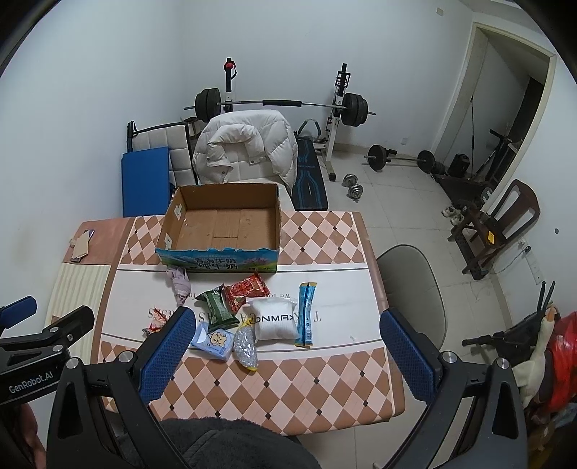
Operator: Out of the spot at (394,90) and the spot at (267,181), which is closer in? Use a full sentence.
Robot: Looking at the spot at (394,90) and the spot at (267,181), what sits nearer the lens is the spot at (267,181).
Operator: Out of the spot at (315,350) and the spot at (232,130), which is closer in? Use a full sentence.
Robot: Looking at the spot at (315,350) and the spot at (232,130), what sits nearer the lens is the spot at (315,350).
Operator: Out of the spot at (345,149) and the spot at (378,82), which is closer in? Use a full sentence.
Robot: Looking at the spot at (345,149) and the spot at (378,82), what sits nearer the lens is the spot at (378,82).
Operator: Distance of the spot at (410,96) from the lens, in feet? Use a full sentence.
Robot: The distance from the camera to the spot at (410,96) comes out to 5.4 ft.
